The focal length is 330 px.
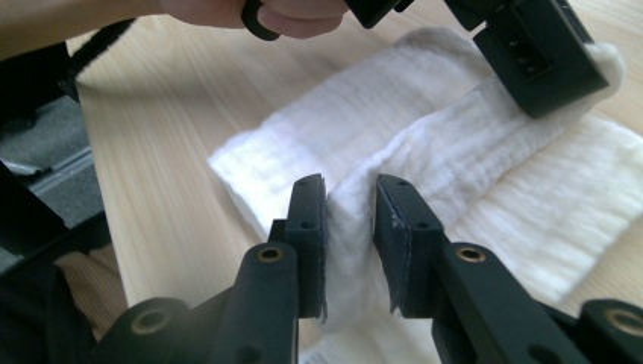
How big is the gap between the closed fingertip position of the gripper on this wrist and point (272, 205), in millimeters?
47

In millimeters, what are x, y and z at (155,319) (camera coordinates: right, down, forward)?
(-29, 24, 58)

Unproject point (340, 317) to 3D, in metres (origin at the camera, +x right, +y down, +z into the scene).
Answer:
(0.006, 0.041, 0.099)

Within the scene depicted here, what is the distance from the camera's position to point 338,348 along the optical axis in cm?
12.0

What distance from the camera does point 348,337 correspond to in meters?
0.122

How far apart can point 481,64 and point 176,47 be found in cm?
22.0

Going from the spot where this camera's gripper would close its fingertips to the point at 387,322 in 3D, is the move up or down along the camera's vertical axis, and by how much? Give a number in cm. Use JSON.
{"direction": "down", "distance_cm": 4.5}

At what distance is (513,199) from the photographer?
13.6cm

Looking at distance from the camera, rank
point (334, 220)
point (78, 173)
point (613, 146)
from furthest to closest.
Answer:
point (78, 173)
point (613, 146)
point (334, 220)

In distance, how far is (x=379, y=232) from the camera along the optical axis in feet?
0.307

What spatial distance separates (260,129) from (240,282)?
0.132 m

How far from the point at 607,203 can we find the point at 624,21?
0.413ft

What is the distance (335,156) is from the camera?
0.541 feet

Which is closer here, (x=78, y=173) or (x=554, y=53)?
(x=554, y=53)

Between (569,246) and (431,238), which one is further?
(569,246)

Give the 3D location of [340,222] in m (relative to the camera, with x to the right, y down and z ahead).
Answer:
(0.006, 0.012, 0.097)

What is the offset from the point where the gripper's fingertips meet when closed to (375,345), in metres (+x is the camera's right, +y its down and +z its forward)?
(0.011, 0.053, 0.006)

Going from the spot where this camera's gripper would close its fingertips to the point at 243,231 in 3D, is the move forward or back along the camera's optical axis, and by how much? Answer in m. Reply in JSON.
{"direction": "forward", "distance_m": 0.042}

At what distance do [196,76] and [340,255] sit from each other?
7.49 inches

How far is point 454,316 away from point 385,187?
39mm

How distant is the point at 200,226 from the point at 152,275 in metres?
0.030

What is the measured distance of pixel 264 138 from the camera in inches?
6.99

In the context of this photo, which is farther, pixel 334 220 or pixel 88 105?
pixel 88 105

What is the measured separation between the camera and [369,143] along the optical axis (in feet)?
0.544

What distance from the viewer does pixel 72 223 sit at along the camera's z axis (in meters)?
1.010

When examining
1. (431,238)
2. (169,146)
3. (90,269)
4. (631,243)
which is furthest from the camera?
(90,269)

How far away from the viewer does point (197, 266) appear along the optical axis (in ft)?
0.488
